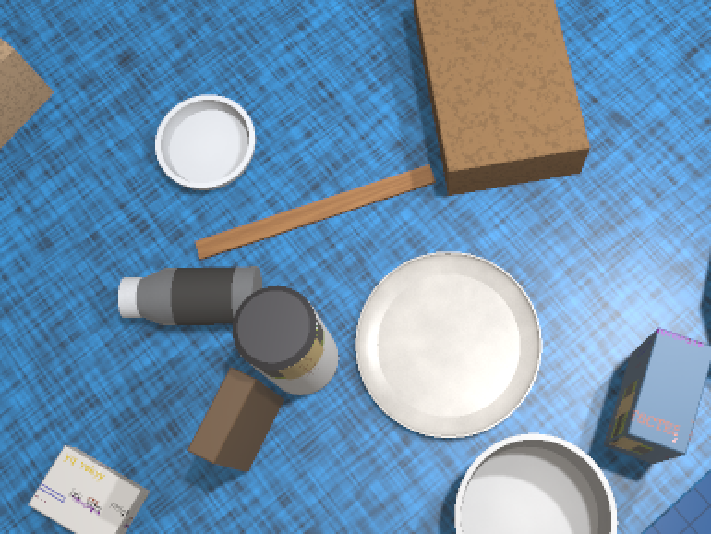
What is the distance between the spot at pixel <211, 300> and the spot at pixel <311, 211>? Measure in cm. 10.7 centimeters.
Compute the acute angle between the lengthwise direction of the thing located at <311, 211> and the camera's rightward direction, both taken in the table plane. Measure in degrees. 18°.
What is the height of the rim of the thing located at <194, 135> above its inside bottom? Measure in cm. 1.3 centimeters.
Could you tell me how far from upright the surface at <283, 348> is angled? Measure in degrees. 89°.
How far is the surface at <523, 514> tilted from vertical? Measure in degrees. 90°.
